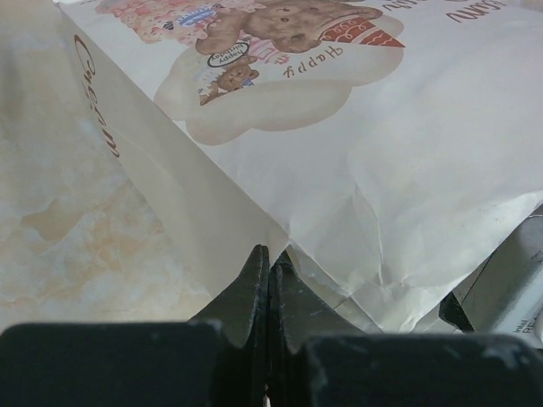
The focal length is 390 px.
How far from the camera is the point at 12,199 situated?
0.286 m

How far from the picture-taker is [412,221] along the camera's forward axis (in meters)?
0.110

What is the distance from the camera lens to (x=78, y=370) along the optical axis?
31 mm

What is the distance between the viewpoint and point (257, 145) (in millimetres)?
146

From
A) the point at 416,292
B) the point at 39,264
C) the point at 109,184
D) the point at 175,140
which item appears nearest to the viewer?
the point at 416,292

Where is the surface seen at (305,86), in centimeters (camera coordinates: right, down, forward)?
(1.4, -4.8, 16.0)

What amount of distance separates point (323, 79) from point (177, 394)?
0.149 meters

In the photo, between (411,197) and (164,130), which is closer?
(411,197)

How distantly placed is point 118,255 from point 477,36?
281 millimetres

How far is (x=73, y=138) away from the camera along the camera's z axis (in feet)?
1.005

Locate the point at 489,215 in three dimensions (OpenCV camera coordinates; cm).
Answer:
(5.9, 0.3, 10.5)

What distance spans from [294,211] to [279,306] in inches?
1.61

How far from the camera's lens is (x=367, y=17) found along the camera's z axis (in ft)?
0.639

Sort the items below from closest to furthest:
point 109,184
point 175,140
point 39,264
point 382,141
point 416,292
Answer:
point 416,292 < point 382,141 < point 175,140 < point 39,264 < point 109,184

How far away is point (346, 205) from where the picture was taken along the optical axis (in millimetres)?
119

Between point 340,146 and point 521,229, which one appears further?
point 340,146

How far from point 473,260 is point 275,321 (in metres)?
0.058

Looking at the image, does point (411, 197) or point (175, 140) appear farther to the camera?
point (175, 140)

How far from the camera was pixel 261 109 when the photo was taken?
0.520 feet

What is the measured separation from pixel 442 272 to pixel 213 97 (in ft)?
0.392

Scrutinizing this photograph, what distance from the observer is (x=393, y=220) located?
0.111m

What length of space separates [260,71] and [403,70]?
62 millimetres

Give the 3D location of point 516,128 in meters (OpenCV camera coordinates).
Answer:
(0.078, -0.024, 0.124)
